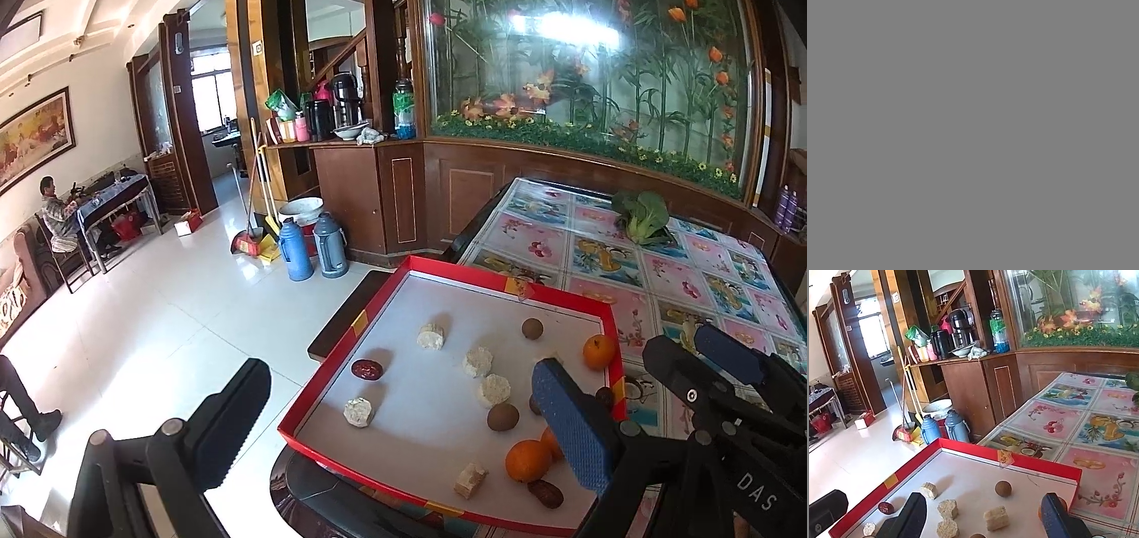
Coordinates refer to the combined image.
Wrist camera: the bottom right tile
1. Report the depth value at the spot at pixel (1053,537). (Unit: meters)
0.081
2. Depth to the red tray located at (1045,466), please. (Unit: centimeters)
30.0
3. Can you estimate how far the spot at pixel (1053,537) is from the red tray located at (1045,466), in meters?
0.232
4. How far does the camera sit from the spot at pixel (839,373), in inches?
152.6
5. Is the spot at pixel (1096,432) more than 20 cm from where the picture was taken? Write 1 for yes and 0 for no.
1
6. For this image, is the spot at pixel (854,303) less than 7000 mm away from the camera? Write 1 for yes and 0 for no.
1
